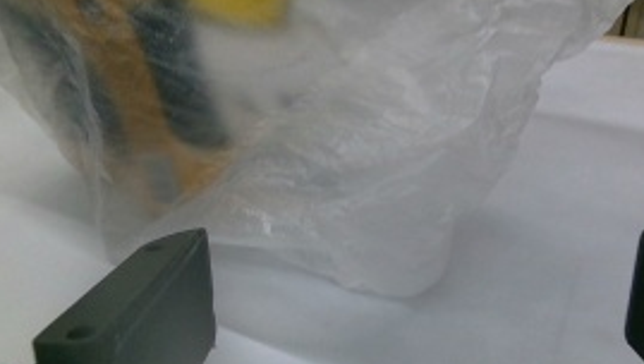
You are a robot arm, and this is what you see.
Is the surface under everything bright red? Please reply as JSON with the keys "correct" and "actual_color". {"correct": false, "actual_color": "white"}
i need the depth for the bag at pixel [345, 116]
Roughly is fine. 8 inches
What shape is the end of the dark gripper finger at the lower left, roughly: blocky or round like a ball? Blocky, with a tapered tip
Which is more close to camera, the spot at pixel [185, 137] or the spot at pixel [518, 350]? the spot at pixel [518, 350]
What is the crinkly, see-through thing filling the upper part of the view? A clear plastic bag
